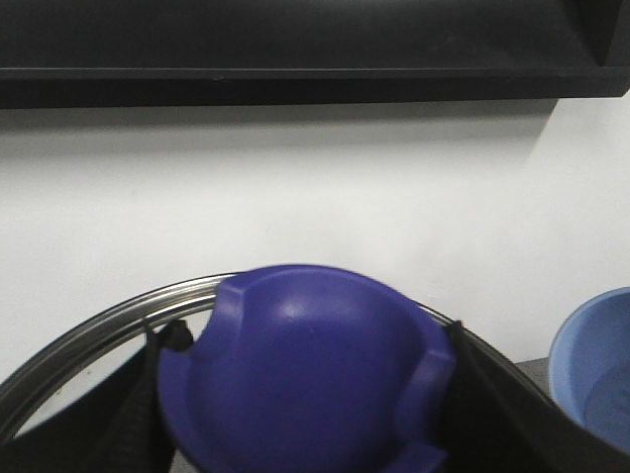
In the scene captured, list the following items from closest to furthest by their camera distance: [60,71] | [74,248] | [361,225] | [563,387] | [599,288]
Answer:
[563,387] < [60,71] < [74,248] < [361,225] < [599,288]

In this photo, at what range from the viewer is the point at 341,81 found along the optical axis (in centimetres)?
31.7

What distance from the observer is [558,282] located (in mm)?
533

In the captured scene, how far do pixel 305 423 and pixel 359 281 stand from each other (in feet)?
0.115

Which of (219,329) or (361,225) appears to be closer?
(219,329)

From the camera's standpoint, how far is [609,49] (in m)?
0.360

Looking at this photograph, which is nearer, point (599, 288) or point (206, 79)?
point (206, 79)

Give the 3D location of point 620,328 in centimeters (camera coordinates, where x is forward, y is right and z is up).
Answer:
(24.4, 14.7, -4.4)

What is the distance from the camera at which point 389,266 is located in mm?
463

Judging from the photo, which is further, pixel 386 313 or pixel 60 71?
pixel 60 71

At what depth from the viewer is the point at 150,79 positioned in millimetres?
283

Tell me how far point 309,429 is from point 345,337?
23 mm

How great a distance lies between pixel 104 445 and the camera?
8.1 centimetres

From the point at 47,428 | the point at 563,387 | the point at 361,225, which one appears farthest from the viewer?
the point at 361,225

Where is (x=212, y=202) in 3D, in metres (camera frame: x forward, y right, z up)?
(0.389, -0.080, 0.027)

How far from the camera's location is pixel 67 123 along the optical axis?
337 millimetres

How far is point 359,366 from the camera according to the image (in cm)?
11.2

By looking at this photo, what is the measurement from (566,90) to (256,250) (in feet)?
0.882

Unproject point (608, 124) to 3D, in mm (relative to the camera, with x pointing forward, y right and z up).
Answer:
(473, 278, 106)

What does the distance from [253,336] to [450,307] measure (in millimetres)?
425

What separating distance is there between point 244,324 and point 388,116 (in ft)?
1.078

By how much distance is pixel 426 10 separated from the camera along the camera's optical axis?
34.3 cm

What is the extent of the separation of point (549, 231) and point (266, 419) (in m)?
0.473
